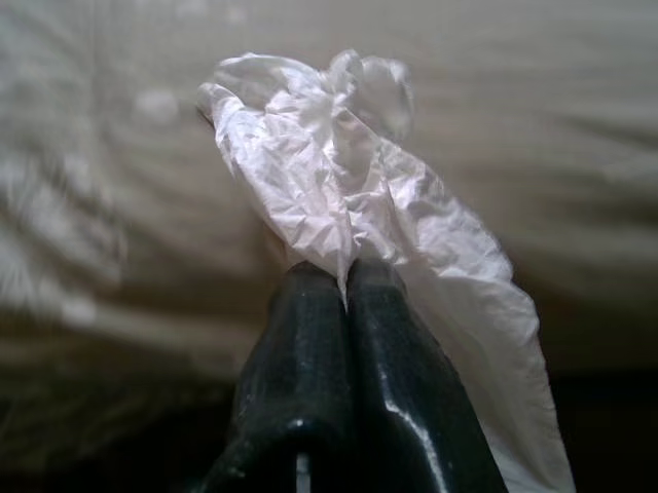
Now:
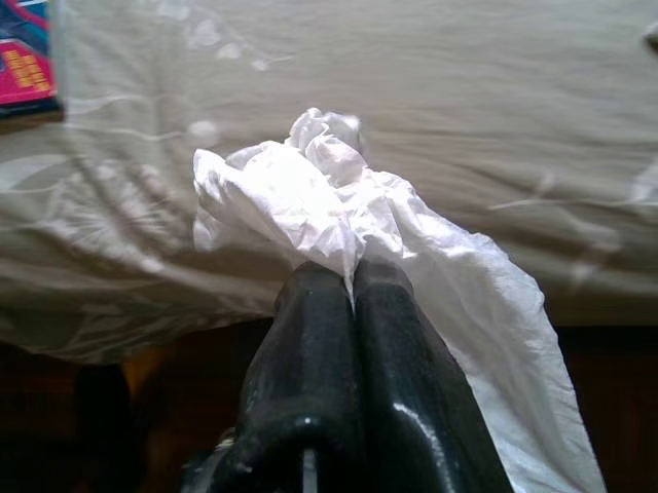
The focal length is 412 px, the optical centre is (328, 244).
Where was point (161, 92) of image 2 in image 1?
[96, 53]
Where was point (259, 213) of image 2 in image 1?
moved
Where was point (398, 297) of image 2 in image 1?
on the gripper
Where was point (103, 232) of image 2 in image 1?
[2, 266]
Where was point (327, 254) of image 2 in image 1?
moved
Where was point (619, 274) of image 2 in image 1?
out of view
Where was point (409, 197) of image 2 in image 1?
moved
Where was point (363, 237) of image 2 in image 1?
moved
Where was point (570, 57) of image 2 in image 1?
out of view
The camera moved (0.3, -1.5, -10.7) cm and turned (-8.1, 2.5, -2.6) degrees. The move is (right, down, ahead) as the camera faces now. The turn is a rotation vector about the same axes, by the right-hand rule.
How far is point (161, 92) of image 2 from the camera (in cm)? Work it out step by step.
Match in image 1: (96, 53)
Lens distortion: small
Corrected for the turn = (96, 53) rotated by (8.1, -2.5, 2.6) degrees = (62, -42)
Parallax in y = -42 - 92 = -134 px
Pixels from centre = -42 - 244 = -286 px
Depth = (focal length * move down - pixels from centre * move ahead) / parallax = (412 * (-1.5) - (-286) * (-10.7)) / (-134) = (-618 - 3060.2) / (-134) = -3678.2 / (-134) = 27.4 cm
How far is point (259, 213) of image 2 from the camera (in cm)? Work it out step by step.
Match in image 1: it moved, so can't triangulate
Estimated depth ≈ 9.5 cm
